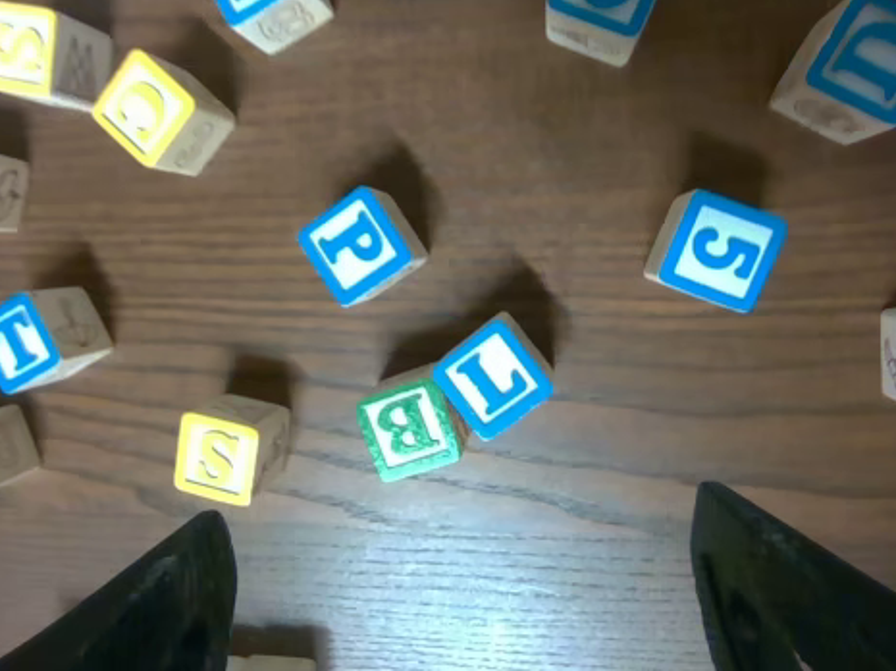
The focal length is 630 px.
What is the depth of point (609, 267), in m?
0.22
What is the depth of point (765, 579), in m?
0.07
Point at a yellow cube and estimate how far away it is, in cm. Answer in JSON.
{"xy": [237, 430], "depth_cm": 22.2}
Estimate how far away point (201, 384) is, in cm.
25.5
